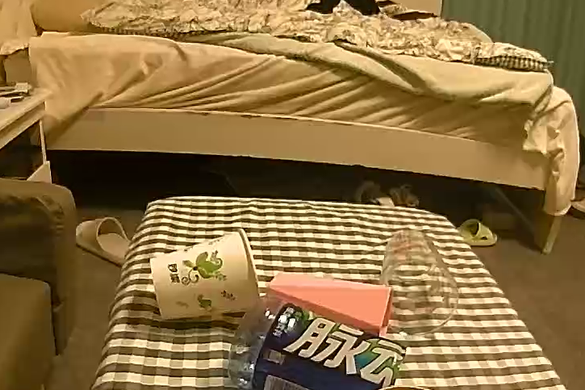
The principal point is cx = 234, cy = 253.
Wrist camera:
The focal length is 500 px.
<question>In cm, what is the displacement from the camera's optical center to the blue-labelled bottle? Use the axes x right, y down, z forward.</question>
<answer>(6.2, 5.6, 30.0)</answer>
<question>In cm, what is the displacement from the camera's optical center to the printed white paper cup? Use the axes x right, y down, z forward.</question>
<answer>(-1.0, 0.5, 38.7)</answer>
